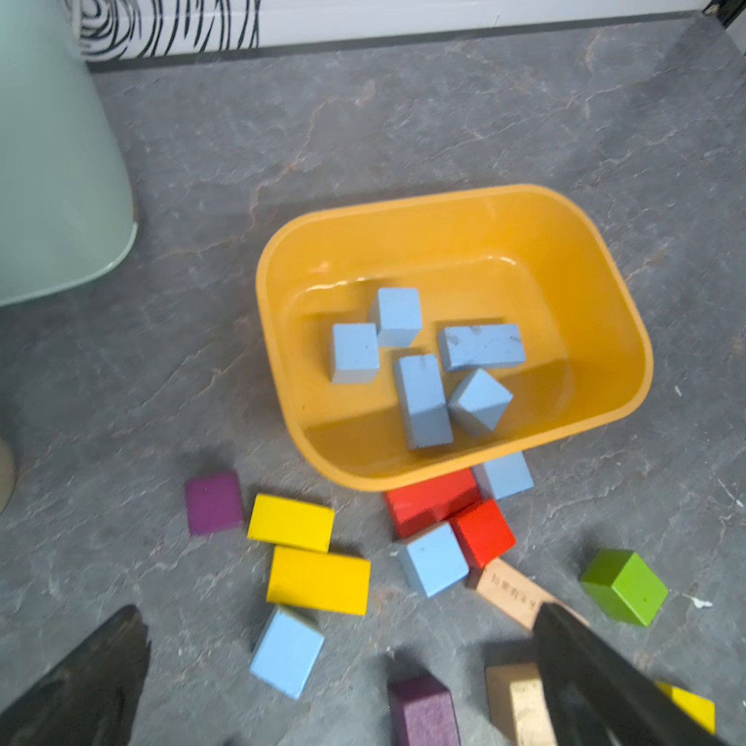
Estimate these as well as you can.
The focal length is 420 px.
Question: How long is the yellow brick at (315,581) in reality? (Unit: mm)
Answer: 58 mm.

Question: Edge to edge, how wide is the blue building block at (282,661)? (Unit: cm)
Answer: 3.1 cm.

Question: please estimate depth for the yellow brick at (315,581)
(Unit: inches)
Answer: 9.7 in.

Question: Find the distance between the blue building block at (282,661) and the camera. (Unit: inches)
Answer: 8.6 in.

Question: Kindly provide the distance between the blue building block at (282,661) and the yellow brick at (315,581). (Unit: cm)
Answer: 4.2 cm.

